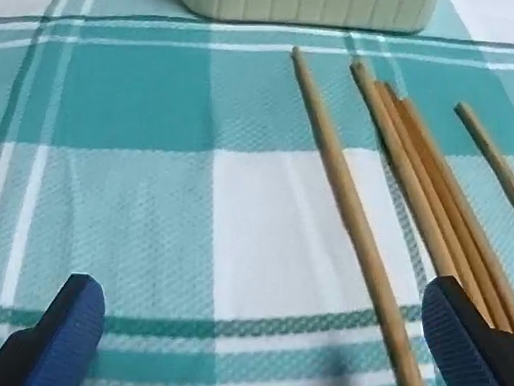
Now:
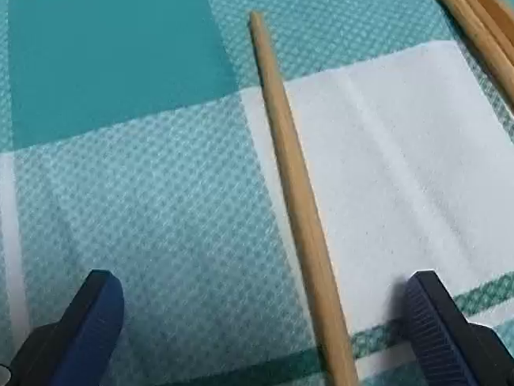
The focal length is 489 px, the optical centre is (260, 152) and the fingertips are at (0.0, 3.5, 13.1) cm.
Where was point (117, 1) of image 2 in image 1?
[149, 73]
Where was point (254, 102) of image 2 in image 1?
[221, 158]
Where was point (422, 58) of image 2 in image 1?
[349, 157]
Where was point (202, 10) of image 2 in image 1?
[205, 94]
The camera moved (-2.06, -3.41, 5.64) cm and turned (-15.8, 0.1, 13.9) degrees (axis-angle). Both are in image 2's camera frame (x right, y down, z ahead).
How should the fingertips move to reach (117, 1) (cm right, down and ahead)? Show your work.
Same point in image 1: (149, 73)
Lens distortion: too large to triangulate
Depth by eye ≈ 15.9 cm
Right of the camera ≈ -5.0 cm
Down from the camera ≈ -5.2 cm
Offset = (right, down, depth) - fingertips = (-5.0, -5.2, 15.9) - (0.0, 3.5, 13.1) = (-5.0, -8.7, 2.8) cm
If I closed now, would that point be between the fingertips? no
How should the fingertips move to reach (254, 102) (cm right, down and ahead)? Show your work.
Same point in image 1: (221, 158)
Lens distortion: small
Corrected for the turn = (221, 158) rotated by (15.8, -0.1, -13.9) degrees = (205, 31)
Shift in y = 31 - 102 = -71 px
Pixels from centre = 31 - 152 = -121 px
Depth = (focal length * move down - pixels from centre * move ahead) / shift = (489 * (-3.41) - (-121) * 5.64) / (-71) = (-1667.49 - (-682.44)) / (-71) = -985.05 / (-71) = 13.9 cm
Right of the camera = (x - centre x) * depth / focal length = (254 - 260) * 13.9 / 489 = -0.2 cm
Down from the camera = (y - centre y) * depth / focal length = (102 - 152) * 13.9 / 489 = -1.4 cm
Offset = (right, down, depth) - fingertips = (-0.2, -1.4, 13.9) - (0.0, 3.5, 13.1) = (-0.2, -4.9, 0.8) cm
If I closed now, would that point be between the fingertips? no
